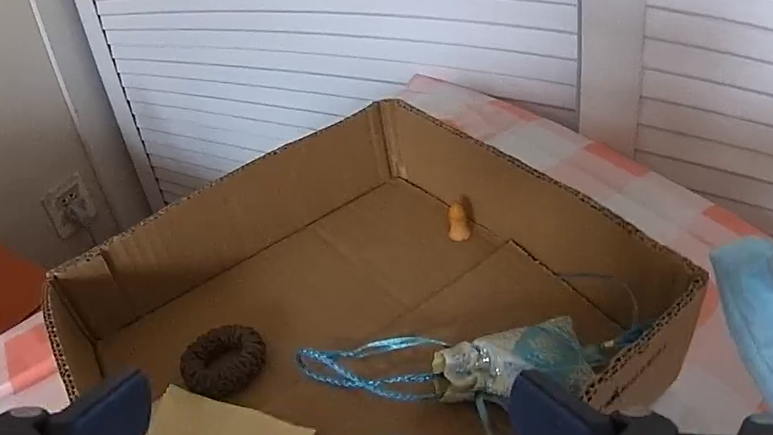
If a pan meant to centre the brown scrunchie went the wrong way, which edge of the view would the brown scrunchie drift toward, left or right?
Left.

After a pan to centre the brown scrunchie that stops halfway, on which side of centre does the brown scrunchie remain, left or right?
Left.

